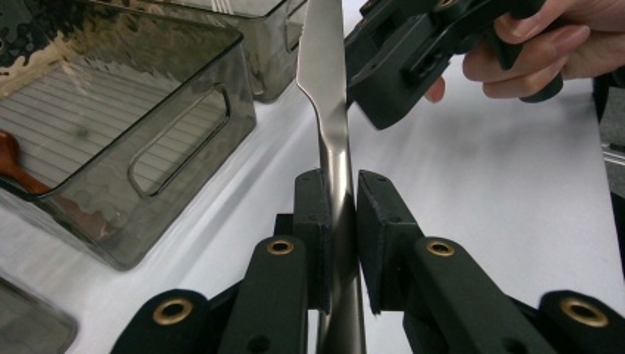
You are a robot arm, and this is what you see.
The range from the camera to the handle @ (339, 221) is 10 cm.
Of the pair pixel (453, 254) and pixel (338, 196), the one farther out is pixel (338, 196).
Between pixel (95, 114) and pixel (266, 42), the one that comes first in depth is pixel (266, 42).
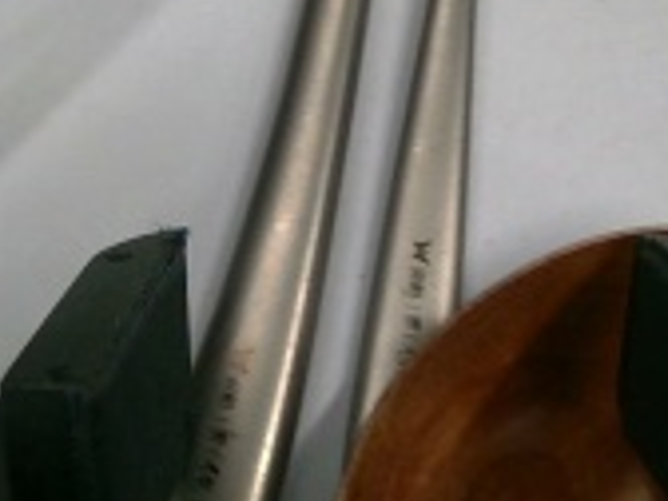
The range from the camera to pixel (184, 77) is 14 cm.
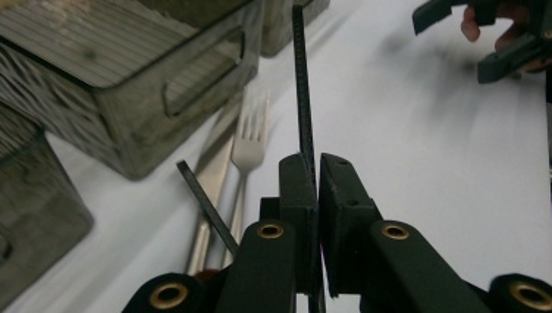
The range from the camera to the metal fork @ (248, 149) is 24 cm.
